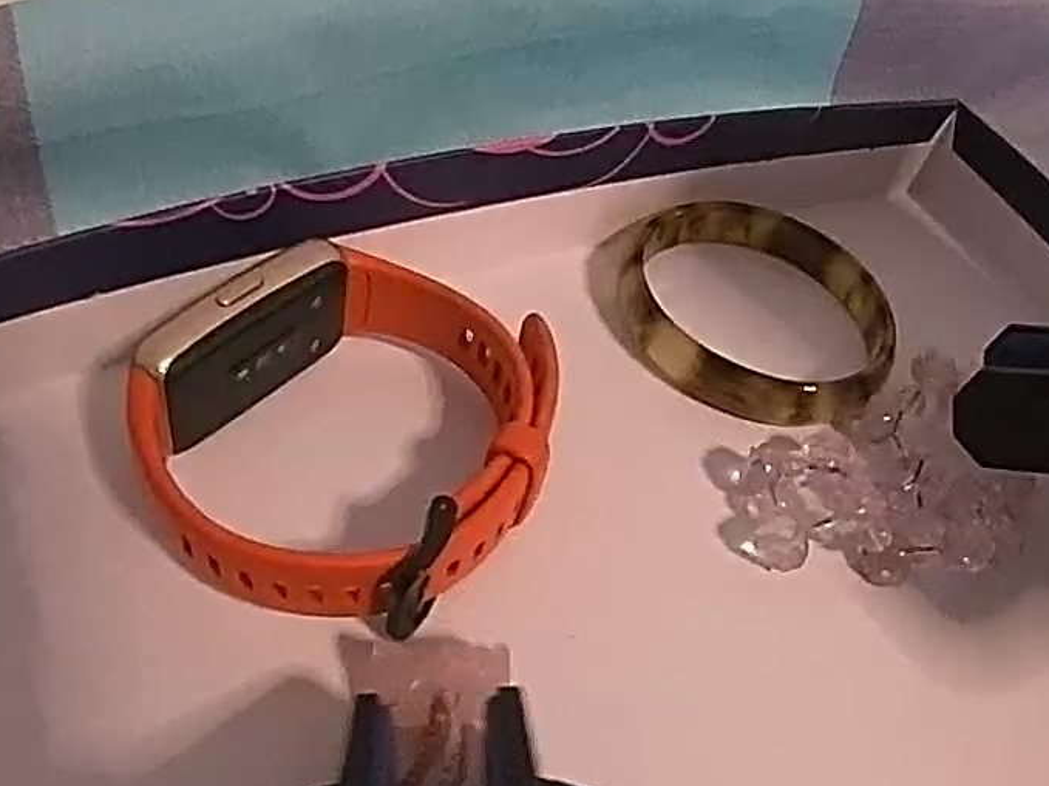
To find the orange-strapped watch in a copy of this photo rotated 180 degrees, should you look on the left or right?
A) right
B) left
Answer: A) right
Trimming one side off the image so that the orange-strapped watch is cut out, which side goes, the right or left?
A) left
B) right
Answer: A) left
